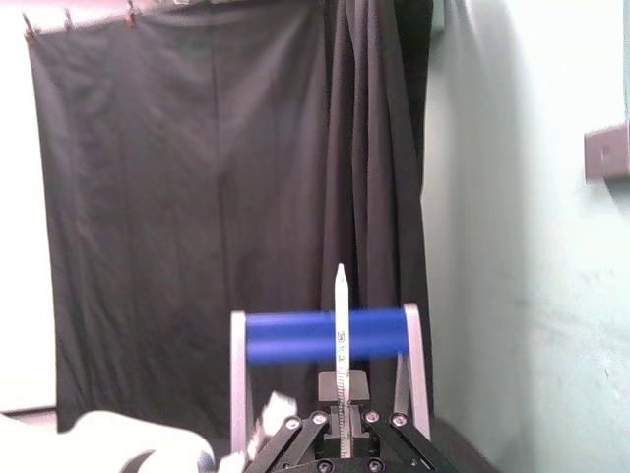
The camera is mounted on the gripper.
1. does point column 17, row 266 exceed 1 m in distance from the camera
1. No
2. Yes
2
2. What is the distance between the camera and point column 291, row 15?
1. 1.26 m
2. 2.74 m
1
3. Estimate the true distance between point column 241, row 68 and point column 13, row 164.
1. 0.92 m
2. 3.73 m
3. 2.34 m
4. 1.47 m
1
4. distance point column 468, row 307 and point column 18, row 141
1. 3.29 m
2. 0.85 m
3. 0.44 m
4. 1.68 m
4
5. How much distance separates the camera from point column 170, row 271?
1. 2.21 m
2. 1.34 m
2
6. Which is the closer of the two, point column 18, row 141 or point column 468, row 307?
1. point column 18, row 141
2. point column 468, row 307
2
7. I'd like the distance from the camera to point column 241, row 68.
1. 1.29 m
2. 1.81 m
1
